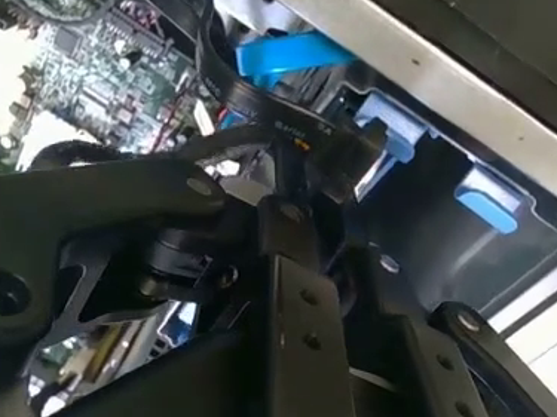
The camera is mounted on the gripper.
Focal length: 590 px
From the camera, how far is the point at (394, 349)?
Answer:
~3.9 in
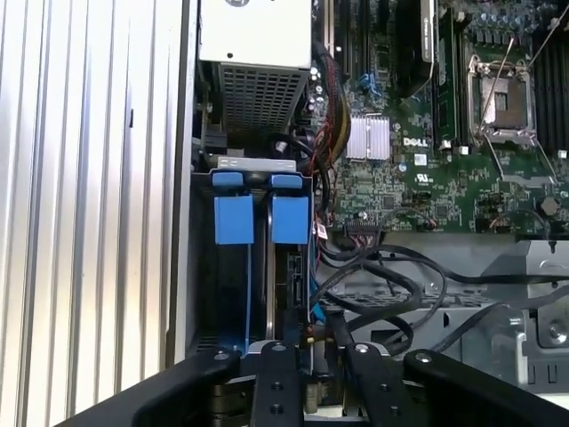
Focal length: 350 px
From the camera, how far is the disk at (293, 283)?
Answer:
~7.8 in
